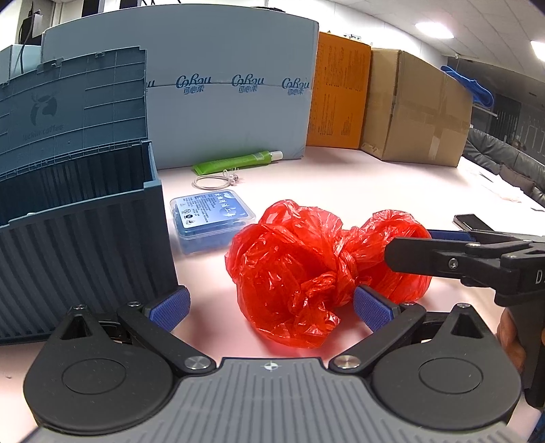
[INFO] lens-to-brown cardboard box at <416, 109> distance (cm): 47.8
[INFO] distance from the dark phone at <472, 222> to the green tube at <238, 160> (cm): 37.9
[INFO] lens-to-green tube at <238, 160> distance (cm): 38.6
[INFO] the dark blue storage crate at <78, 235> distance to camera (cm): 9.7
[INFO] line length the point at <281, 251> to the point at <137, 272> (cm): 8.1
